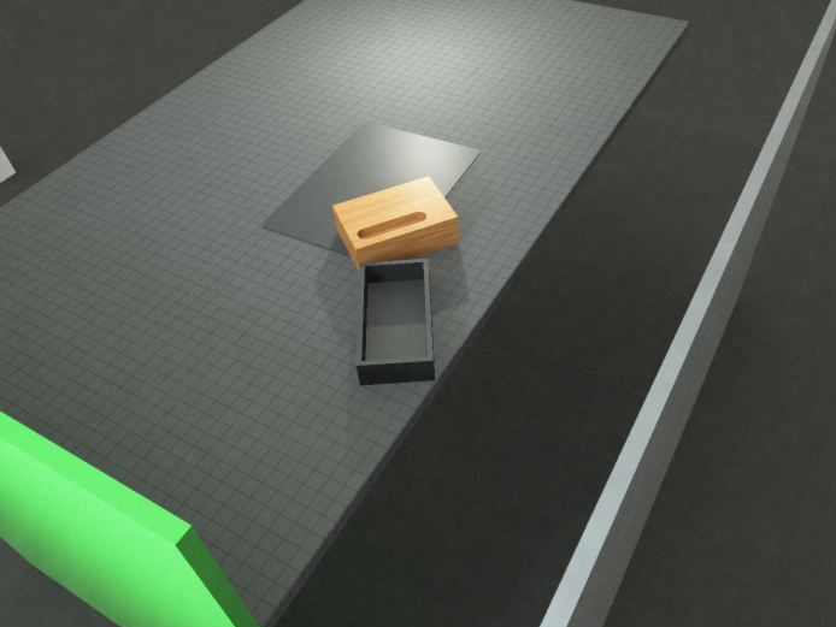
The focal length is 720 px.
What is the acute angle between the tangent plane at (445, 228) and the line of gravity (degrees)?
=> 1 deg
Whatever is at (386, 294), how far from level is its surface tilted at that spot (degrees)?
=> 0 deg
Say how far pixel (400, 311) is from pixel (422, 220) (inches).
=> 7 inches
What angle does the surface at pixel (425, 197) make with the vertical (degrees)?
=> 90 deg
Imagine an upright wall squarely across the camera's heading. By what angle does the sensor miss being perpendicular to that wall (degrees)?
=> 43 deg
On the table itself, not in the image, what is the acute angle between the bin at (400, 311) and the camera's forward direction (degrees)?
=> 3 deg
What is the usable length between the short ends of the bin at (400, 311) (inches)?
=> 8 inches
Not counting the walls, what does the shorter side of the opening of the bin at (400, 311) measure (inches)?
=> 4 inches
